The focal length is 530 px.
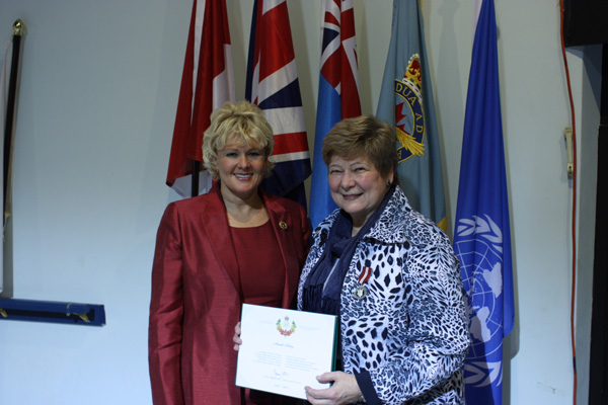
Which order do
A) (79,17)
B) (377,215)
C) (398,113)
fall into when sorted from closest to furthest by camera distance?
(377,215), (398,113), (79,17)

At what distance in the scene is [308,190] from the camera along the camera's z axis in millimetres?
2582

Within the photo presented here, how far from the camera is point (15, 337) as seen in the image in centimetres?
287

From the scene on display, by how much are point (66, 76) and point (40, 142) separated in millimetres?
379

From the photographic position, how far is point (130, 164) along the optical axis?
2.72 meters

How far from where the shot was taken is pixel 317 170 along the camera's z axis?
2.24m

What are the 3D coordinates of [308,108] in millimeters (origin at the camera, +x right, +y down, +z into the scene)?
(22, -457, 2564)

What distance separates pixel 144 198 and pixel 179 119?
0.57m

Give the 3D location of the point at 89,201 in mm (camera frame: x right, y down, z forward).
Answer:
(-1128, -3, 2768)

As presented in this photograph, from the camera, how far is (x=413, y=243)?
1.42 meters

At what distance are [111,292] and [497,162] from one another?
1.99 metres

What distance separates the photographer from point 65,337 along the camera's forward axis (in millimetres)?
2812

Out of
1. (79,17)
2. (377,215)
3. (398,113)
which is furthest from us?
(79,17)

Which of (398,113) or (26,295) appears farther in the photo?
(26,295)

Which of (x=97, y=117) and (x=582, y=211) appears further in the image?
(x=97, y=117)

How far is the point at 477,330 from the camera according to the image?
83.4 inches

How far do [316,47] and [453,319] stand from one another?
162 centimetres

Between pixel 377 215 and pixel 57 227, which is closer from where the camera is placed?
pixel 377 215

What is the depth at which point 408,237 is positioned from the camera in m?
1.43

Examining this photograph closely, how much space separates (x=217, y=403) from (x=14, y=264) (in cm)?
174

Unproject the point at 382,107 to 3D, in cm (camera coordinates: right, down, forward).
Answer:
(32, -39, 217)

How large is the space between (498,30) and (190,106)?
139 centimetres

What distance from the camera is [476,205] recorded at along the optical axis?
7.03 ft
